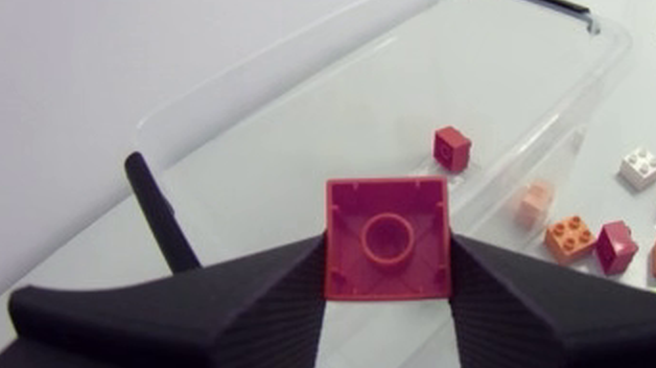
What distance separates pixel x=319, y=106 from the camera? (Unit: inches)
Pixel x=319, y=106 sits about 12.6 inches away.

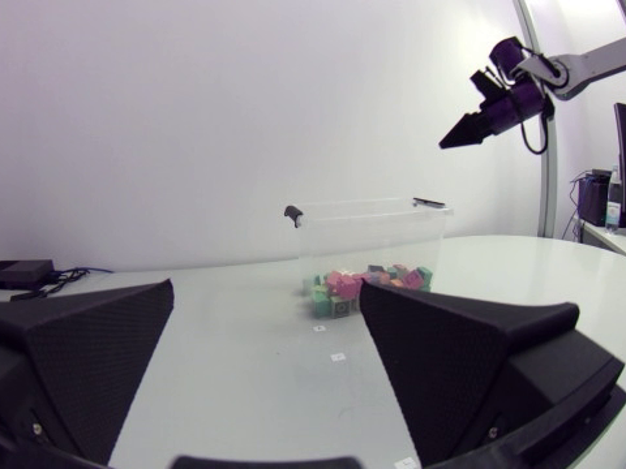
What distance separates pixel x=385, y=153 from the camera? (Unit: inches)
Pixel x=385, y=153 sits about 33.7 inches away.

